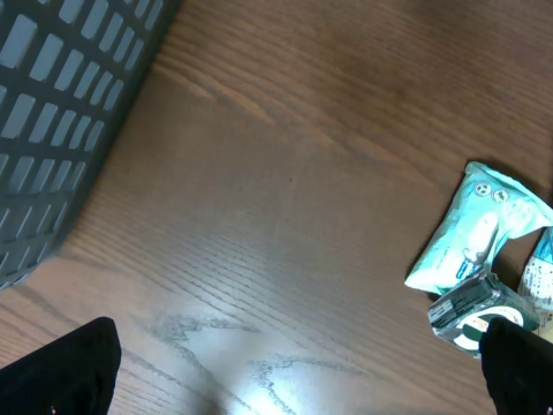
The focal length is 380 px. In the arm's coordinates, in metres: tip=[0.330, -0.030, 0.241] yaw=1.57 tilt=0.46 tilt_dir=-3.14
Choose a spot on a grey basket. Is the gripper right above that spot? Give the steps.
Grey basket: at (36, 62)
Spot straight below the gripper: (294, 245)
Error right in the image ≈ -0.140 m
Error up in the image ≈ 0.111 m
Image right, in the arm's axes = (cos(yaw), sin(yaw)) = (cos(1.57), sin(1.57)) = (0.001, 1.000)
Image up, in the arm's axes = (-sin(yaw), cos(yaw)) = (-1.000, 0.001)
Move = error right * image right + error up * image up = -0.140 * (0.001, 1.000) + 0.111 * (-1.000, 0.001) = (-0.111, -0.140) m
New position = tip + move = (0.330, -0.030) + (-0.111, -0.140) = (0.219, -0.170) m
Distance to move = sqrt((-0.111)^2 + (-0.140)^2) = 0.179 m
Lined up (within 0.02 m)? 0.179 >= 0.02, so no
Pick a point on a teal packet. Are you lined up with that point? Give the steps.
Teal packet: at (497, 212)
Spot straight below the gripper: (294, 245)
Error right in the image ≈ 0.168 m
Error up in the image ≈ 0.033 m
Image right, in the arm's axes = (cos(yaw), sin(yaw)) = (cos(1.57), sin(1.57)) = (0.001, 1.000)
Image up, in the arm's axes = (-sin(yaw), cos(yaw)) = (-1.000, 0.001)
Move = error right * image right + error up * image up = 0.168 * (0.001, 1.000) + 0.033 * (-1.000, 0.001) = (-0.033, 0.168) m
New position = tip + move = (0.330, -0.030) + (-0.033, 0.168) = (0.297, 0.138) m
Distance to move = sqrt((-0.033)^2 + 0.168^2) = 0.171 m
Lined up (within 0.02 m)? 0.171 >= 0.02, so no
